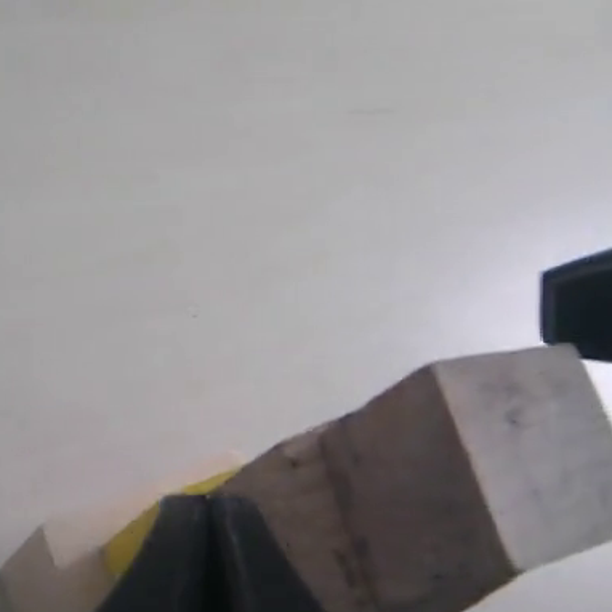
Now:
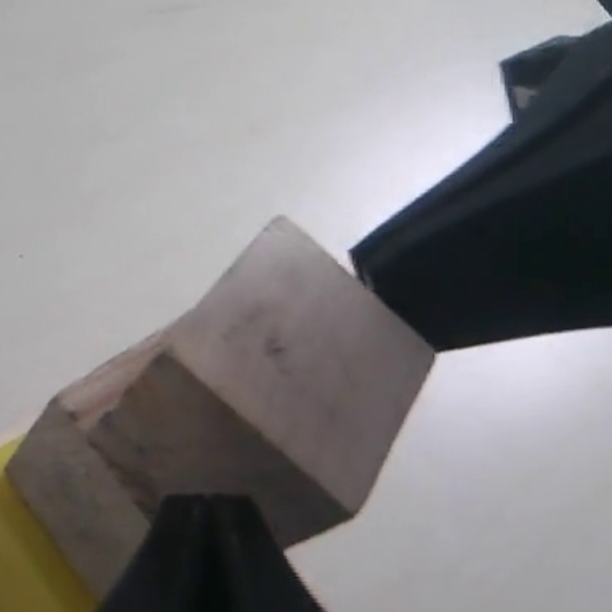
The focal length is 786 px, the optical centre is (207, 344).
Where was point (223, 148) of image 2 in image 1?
[385, 244]
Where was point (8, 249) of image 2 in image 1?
[179, 308]
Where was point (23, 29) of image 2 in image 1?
[220, 115]
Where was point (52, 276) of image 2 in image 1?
[213, 339]
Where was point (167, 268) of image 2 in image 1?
[318, 348]
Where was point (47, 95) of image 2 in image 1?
[232, 175]
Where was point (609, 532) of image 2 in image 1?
out of view
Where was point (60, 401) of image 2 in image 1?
[276, 448]
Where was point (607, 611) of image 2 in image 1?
out of view
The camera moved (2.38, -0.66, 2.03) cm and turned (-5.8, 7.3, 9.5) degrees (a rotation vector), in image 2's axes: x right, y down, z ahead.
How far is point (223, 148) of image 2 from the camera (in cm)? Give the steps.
Same point in image 1: (385, 244)
Lens distortion: small
Corrected for the turn = (385, 244) rotated by (5.8, -7.3, -9.5) degrees = (260, 145)
Shift in x = 260 − 223 = 37 px
Pixels from centre = 260 − 207 = 53 px
Depth = (focal length × move right − pixels from centre × move ahead) / shift = (786 × 2.38 − 53 × 2.03) / 37 = (1870.68 − 107.59) / 37 = 1763.09 / 37 = 47.7 cm
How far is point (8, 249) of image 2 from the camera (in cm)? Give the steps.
Same point in image 1: (179, 308)
Lens distortion: small
Corrected for the turn = (179, 308) rotated by (5.8, -7.3, -9.5) degrees = (65, 241)
Shift in x = 65 − 8 = 57 px
Pixels from centre = 65 − 207 = -142 px
Depth = (focal length × move right − pixels from centre × move ahead) / shift = (786 × 2.38 − (-142) × 2.03) / 57 = (1870.68 − (-288.26)) / 57 = 2158.94 / 57 = 37.9 cm
